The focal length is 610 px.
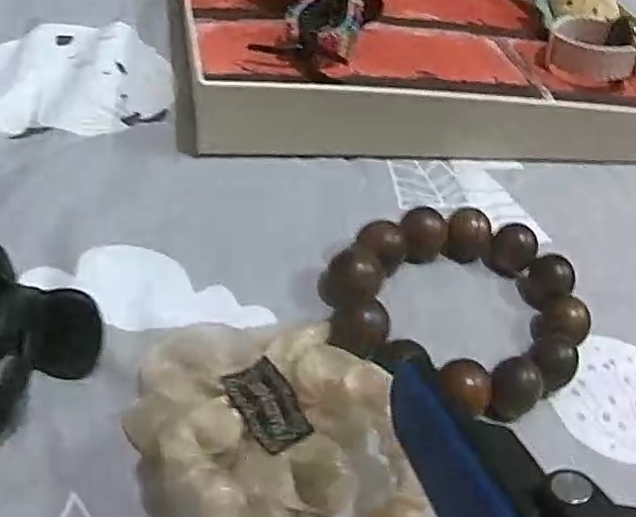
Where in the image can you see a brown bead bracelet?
(458, 309)

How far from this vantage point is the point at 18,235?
194 millimetres

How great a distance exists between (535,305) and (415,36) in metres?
0.20

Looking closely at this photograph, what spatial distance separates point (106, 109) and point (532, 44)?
0.29 m

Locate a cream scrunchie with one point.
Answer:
(271, 453)

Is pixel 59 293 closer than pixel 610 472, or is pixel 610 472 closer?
pixel 59 293

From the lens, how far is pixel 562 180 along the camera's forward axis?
0.919 feet

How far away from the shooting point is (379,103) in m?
0.24

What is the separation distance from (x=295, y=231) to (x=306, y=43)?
4.69 inches

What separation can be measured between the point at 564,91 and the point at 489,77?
5.3cm

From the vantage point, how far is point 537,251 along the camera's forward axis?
243mm

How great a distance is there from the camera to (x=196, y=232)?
0.21 m

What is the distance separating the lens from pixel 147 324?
0.599 feet

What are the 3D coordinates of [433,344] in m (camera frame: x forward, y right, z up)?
(0.202, 0.039, -0.029)

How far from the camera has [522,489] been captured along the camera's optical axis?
8.0 centimetres

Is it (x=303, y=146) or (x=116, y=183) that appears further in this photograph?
(x=303, y=146)

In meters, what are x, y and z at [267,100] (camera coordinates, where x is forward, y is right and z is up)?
(0.229, -0.019, 0.061)

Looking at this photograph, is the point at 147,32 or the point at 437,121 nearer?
the point at 437,121

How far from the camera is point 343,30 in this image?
296 mm
